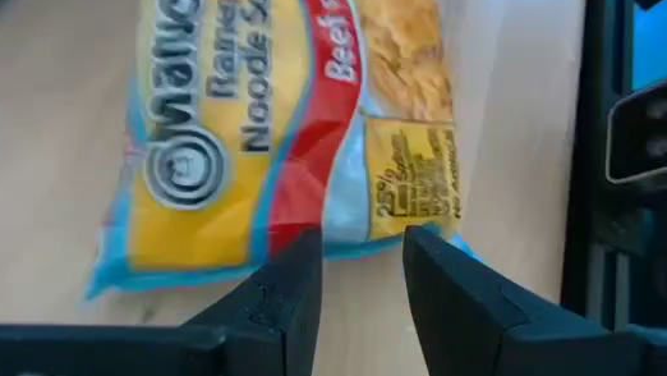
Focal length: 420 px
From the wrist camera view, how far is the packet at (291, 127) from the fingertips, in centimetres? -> About 4.1 centimetres.
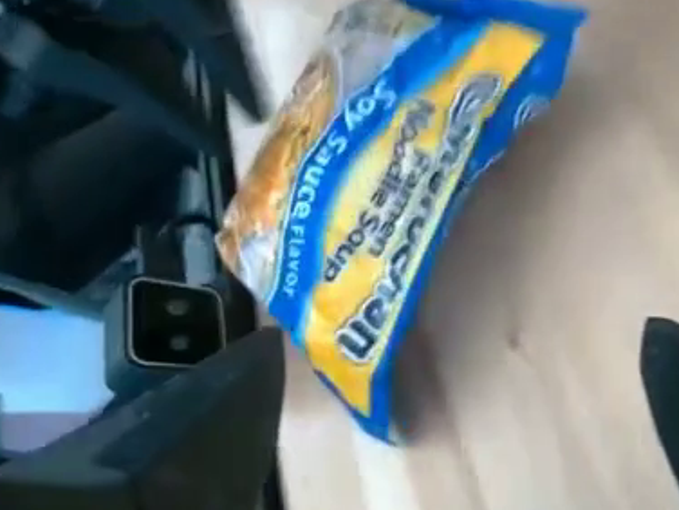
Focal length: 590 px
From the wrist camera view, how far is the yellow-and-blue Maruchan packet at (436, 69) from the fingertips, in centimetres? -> About 9.4 centimetres.
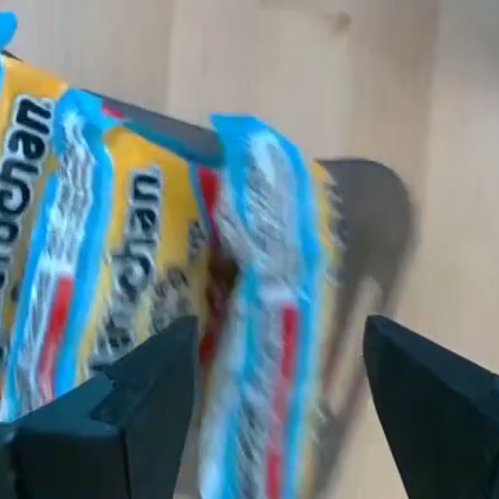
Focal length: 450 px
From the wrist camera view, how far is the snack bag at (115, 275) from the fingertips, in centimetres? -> About 5.2 centimetres.
